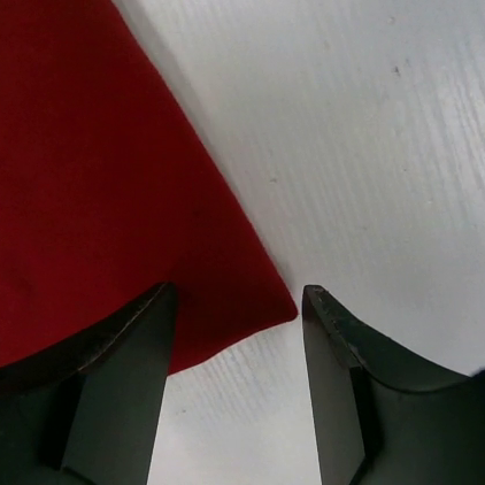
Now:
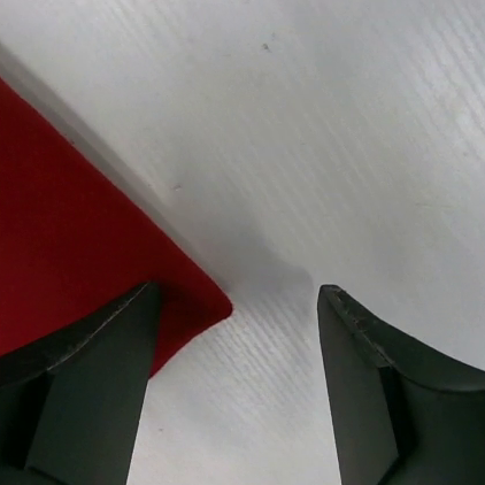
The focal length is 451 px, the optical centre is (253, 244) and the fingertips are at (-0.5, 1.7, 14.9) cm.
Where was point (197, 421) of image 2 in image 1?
[222, 409]
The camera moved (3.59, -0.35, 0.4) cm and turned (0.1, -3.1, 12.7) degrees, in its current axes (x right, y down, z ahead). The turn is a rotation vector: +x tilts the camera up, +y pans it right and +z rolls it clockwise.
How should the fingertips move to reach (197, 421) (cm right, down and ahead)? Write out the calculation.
In image 1: (222, 409)
Lens distortion: small
With the camera's turn undone = (222, 409) rotated by (-0.1, 3.1, -12.7) degrees = (283, 410)
Shift in x = 283 − 197 = 86 px
Pixels from centre = 283 − 253 = 30 px
Depth = (focal length × move right − pixels from centre × move ahead) ÷ shift = (451 × 3.59 − 30 × 0.4) ÷ 86 = (1619.09 − 12) ÷ 86 = 1607.09 ÷ 86 = 18.7 cm
Right of the camera = (x − centre x) × depth ÷ focal length = (197 − 253) × 18.7 ÷ 451 = -2.3 cm
Down from the camera = (y − centre y) × depth ÷ focal length = (421 − 244) × 18.7 ÷ 451 = 7.3 cm
Offset = (right, down, depth) − fingertips = (-2.3, 7.3, 18.7) − (-0.5, 1.7, 14.9) = (-1.8, 5.6, 3.8) cm
Would the fingertips close on that exact spot? no
